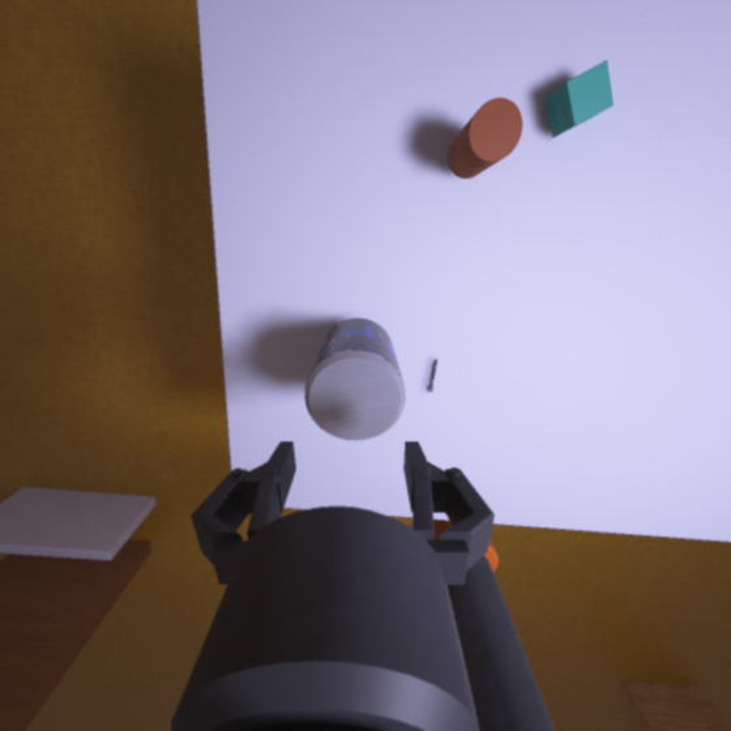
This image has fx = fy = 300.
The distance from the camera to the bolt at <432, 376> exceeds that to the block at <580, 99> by 10.5 centimetres.
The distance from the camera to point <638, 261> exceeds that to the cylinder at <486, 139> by 8.4 centimetres.
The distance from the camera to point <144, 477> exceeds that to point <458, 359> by 89.1 centimetres.
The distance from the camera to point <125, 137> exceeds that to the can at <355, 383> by 58.7 centimetres.
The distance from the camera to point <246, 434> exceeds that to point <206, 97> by 11.6 centimetres.
